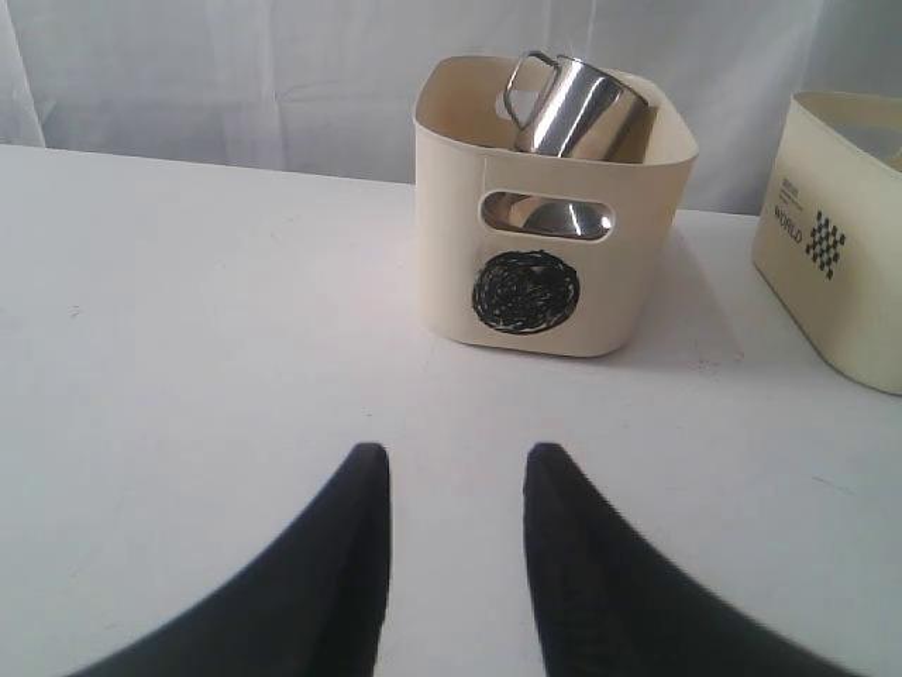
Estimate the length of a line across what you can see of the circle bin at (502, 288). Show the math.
True span ≈ 15.7 cm
Edge pixels: (416, 192), (670, 223)
Span in pixels = √((670 - 416)² + (223 - 192)²) = 256 px
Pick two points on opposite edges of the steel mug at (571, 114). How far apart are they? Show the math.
True span ≈ 10.7 cm
Edge pixels: (506, 84), (622, 139)
Span in pixels = √((622 - 506)² + (139 - 84)²) = 128 px
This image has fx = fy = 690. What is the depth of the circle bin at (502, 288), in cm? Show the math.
Depth = focal length × true span / span in pixels = 690 × 15.7 / 256 = 42.3 cm
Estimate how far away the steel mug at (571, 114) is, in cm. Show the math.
Depth = focal length × true span / span in pixels = 690 × 10.7 / 128 = 57.7 cm
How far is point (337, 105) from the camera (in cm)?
73.7
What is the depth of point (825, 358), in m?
0.498
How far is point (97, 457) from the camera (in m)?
0.362
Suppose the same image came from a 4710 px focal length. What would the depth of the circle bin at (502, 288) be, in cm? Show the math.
Depth = focal length × true span / span in pixels = 4710 × 15.7 / 256 = 288.9 cm
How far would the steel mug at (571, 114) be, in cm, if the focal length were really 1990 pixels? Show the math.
Depth = focal length × true span / span in pixels = 1990 × 10.7 / 128 = 166.4 cm
